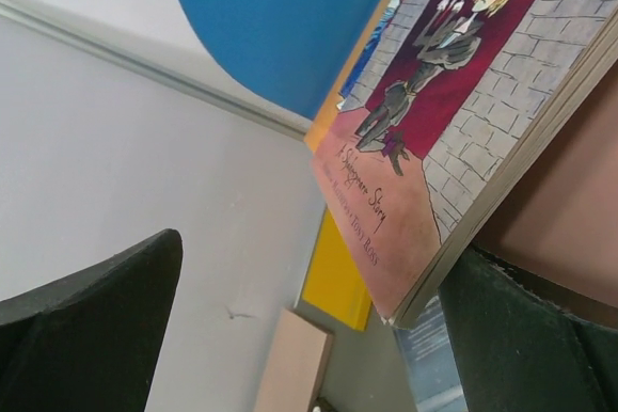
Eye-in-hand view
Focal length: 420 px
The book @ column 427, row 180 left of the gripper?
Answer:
nope
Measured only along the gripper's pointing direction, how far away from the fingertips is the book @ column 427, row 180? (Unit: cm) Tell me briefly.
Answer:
0.7 centimeters forward.
